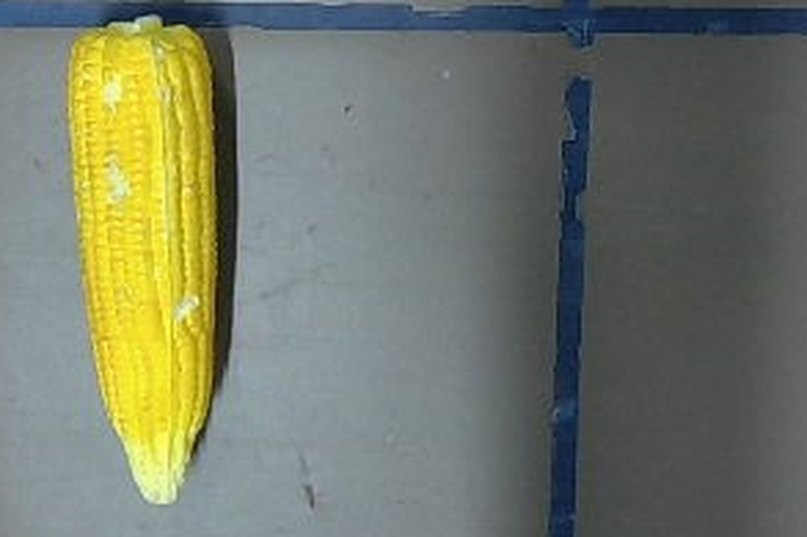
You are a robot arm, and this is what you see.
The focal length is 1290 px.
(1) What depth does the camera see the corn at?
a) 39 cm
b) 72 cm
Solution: a
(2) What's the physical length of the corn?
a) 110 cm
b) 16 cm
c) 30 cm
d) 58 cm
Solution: b
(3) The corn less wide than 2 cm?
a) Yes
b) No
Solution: b
